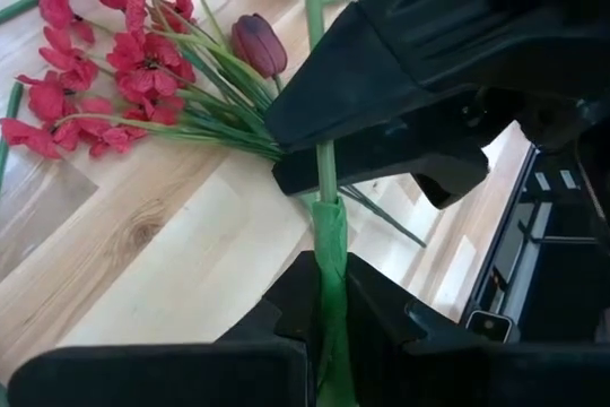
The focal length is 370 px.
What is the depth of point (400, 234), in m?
0.366
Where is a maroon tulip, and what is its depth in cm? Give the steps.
Pixel: (258, 45)
Opposite edges: (235, 22), (282, 70)
Span in pixels = √((282 - 235)² + (70 - 22)²) = 67 px
True span ≈ 4.5 cm
Depth = focal length · true span / span in pixels = 370 · 4.5 / 67 = 24.9 cm
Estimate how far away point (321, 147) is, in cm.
9.6
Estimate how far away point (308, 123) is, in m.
0.090
